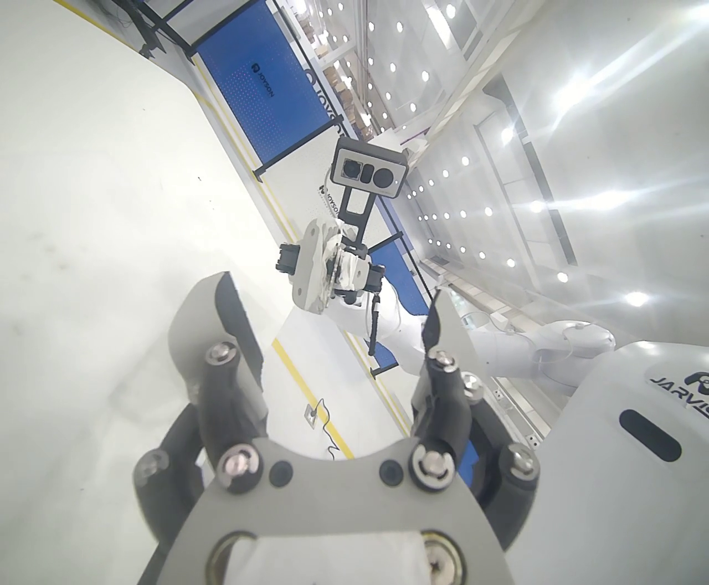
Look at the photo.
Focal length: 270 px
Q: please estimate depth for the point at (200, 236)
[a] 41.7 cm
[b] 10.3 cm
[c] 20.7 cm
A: a
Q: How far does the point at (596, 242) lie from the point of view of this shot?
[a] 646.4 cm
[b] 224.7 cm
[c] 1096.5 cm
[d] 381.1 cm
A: d
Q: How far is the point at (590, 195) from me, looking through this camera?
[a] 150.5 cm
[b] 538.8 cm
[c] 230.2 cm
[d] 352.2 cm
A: d
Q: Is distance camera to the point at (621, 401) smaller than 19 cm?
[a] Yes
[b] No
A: b
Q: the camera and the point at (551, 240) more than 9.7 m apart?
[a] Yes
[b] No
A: b
